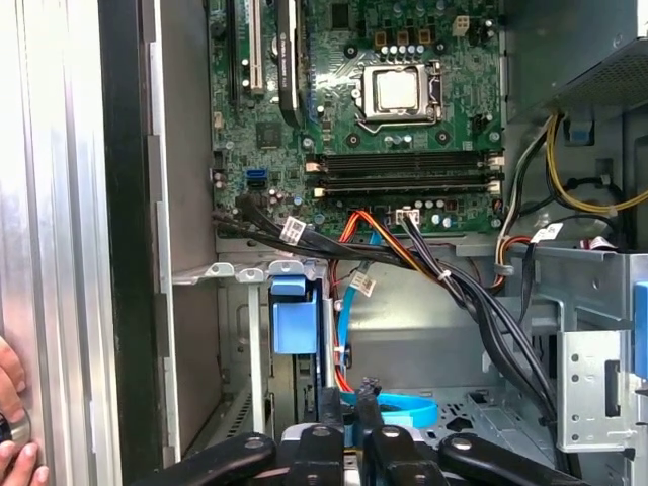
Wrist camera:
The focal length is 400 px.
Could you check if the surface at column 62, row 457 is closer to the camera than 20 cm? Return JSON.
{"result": false}
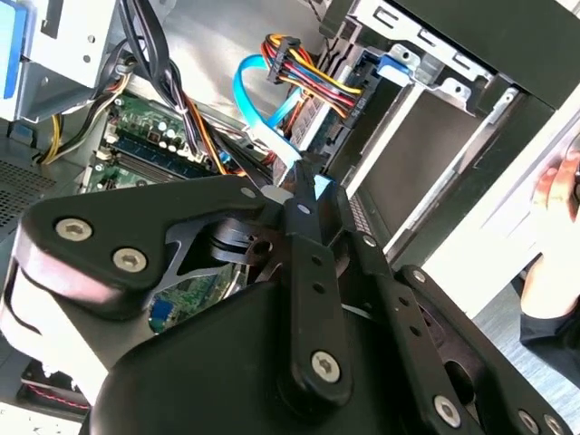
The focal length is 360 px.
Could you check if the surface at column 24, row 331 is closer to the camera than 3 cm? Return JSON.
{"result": false}
